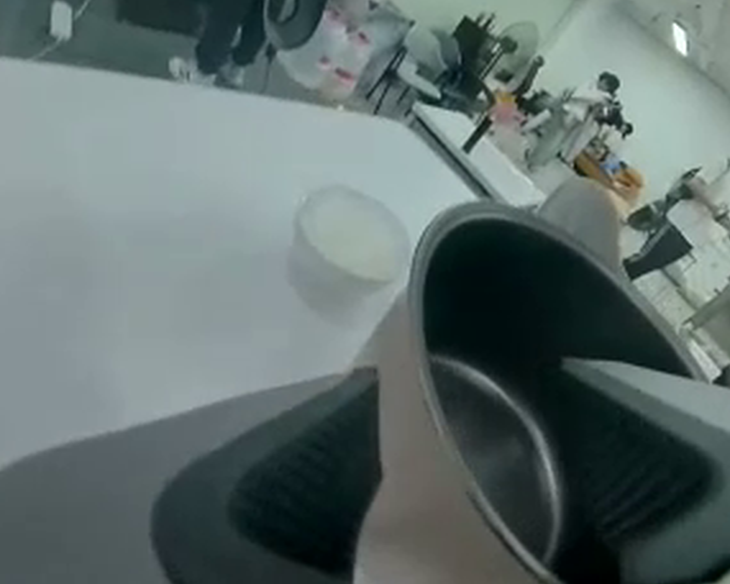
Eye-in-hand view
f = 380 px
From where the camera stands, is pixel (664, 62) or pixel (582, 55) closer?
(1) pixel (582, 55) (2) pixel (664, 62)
2
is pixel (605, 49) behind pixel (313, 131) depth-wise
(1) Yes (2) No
1
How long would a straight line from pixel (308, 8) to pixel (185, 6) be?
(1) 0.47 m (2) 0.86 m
2
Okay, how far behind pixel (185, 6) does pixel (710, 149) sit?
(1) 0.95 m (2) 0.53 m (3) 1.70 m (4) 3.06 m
3
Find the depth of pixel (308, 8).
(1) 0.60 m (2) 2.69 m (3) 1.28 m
3
